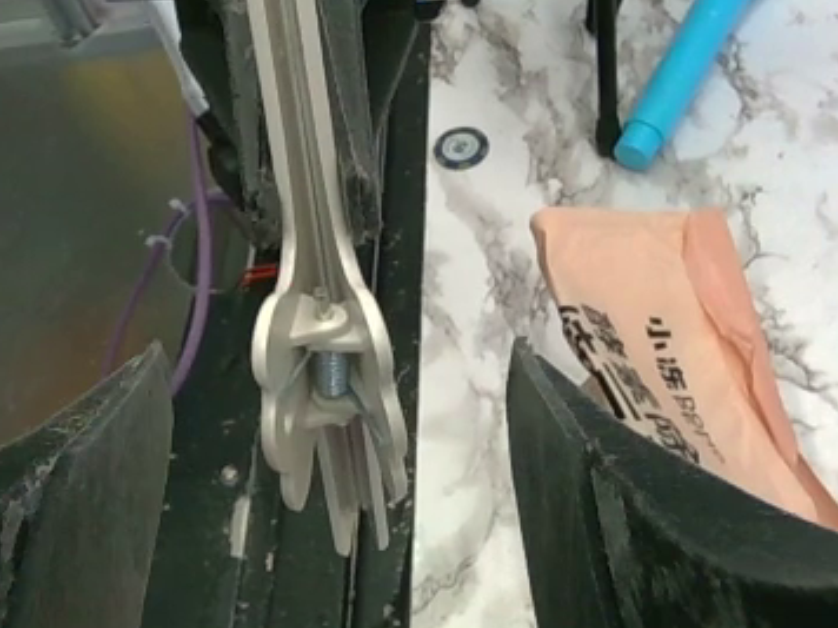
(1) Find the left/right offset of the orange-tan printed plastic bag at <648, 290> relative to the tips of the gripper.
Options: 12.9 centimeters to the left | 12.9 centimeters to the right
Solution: 12.9 centimeters to the right
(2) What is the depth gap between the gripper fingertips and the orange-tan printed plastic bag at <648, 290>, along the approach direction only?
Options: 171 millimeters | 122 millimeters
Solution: 171 millimeters
